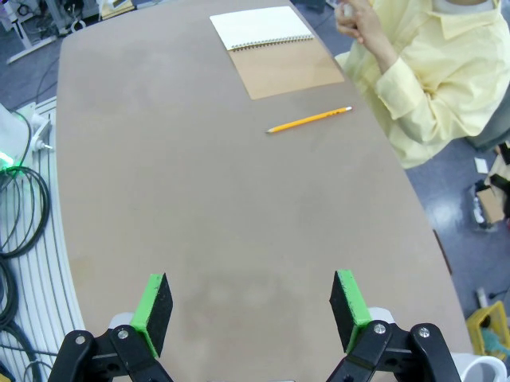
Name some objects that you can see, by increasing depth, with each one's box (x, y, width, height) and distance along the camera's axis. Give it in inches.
spiral notebook: [210, 6, 133, 93]; 21.8 in
cardboard box: [477, 188, 27, 36]; 54.5 in

